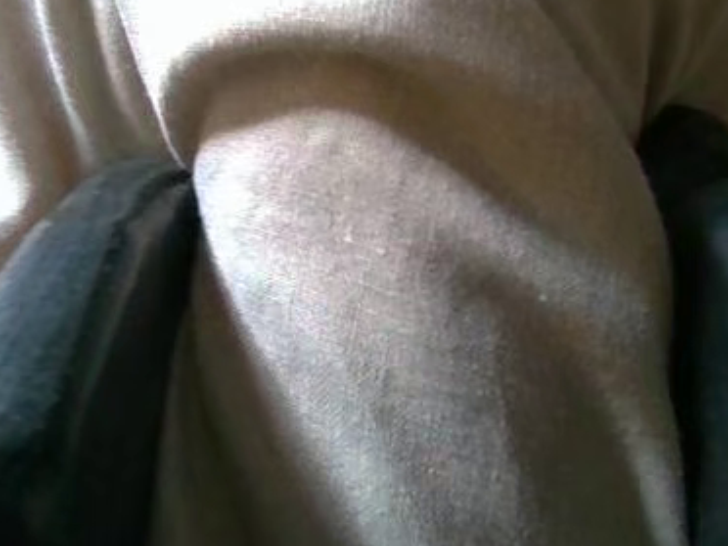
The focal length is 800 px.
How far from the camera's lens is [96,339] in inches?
2.52

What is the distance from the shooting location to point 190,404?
0.077 m

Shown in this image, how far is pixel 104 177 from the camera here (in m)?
0.083

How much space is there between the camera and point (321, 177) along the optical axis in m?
0.070

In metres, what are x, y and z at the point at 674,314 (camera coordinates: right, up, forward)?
(0.029, -0.004, 0.074)

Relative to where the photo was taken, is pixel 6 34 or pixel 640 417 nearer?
pixel 640 417

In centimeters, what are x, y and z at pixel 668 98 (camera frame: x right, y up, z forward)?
(3.3, 1.9, 8.3)

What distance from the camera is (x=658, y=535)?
0.069 m

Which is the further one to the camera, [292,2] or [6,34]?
[6,34]

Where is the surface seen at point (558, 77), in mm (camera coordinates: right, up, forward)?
(16, 17, 65)

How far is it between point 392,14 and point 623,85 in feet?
0.082

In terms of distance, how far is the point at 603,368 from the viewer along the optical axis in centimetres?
6.7

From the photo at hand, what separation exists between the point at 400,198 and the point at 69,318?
0.094 ft

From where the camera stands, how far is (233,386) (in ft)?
0.243

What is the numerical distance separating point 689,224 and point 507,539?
0.034m

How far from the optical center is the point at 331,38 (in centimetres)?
6.5

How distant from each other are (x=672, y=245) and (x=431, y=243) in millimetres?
27

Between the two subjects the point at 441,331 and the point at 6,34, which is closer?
the point at 441,331

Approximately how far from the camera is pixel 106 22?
3.35 inches

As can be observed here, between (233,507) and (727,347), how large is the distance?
4.6 centimetres

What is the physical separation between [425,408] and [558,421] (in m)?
0.011
